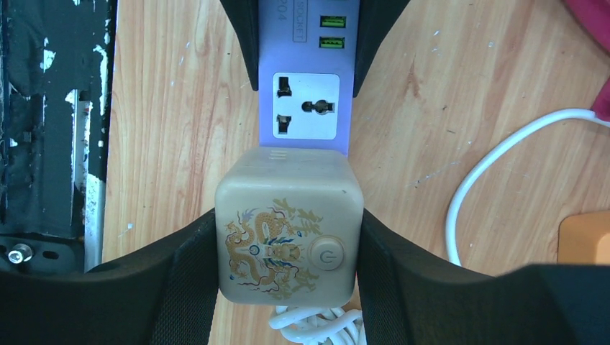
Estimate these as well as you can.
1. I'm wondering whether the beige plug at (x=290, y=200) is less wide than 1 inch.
No.
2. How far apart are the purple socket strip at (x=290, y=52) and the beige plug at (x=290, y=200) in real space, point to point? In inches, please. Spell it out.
Three inches.
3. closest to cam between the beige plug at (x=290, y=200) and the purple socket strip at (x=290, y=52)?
The beige plug.
